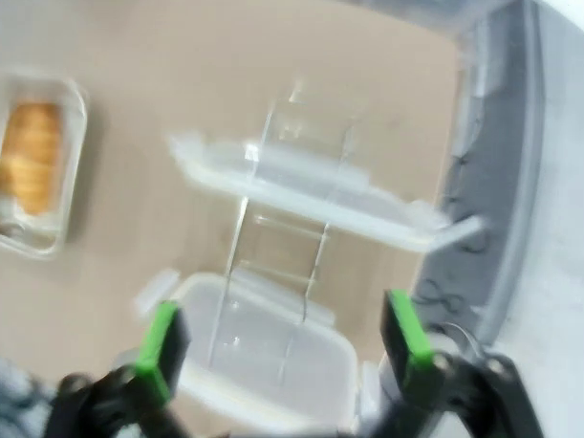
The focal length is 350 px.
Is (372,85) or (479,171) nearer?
(372,85)

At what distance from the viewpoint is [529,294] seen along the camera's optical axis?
122.2 centimetres

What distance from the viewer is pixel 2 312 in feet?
1.172

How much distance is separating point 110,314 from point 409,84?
44.1 cm

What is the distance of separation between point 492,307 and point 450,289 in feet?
0.850

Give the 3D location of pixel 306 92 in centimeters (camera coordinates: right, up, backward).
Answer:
(1.5, 13.5, -35.5)

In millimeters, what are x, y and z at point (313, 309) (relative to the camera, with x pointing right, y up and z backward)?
(25, -101, -379)

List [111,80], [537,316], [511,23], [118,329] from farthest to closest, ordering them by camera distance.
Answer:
[511,23] → [537,316] → [118,329] → [111,80]

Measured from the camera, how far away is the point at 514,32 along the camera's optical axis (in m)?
1.249

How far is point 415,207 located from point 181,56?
0.310 metres

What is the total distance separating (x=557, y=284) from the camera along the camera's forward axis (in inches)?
42.12

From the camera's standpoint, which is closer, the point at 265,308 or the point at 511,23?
the point at 265,308

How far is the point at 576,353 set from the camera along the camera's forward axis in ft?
2.843

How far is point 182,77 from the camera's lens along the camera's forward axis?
34.4 centimetres

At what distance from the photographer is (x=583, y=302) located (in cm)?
91.0

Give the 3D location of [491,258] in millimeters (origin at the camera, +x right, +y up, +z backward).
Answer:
(891, -172, -1369)

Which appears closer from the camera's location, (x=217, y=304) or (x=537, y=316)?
(x=217, y=304)

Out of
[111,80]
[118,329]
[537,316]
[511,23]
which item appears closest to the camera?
[111,80]

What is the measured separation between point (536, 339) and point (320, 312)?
126.0cm

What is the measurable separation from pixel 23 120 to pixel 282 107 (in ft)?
0.996

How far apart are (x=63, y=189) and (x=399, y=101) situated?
15.71 inches

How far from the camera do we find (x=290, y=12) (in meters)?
0.343

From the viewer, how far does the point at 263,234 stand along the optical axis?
369mm
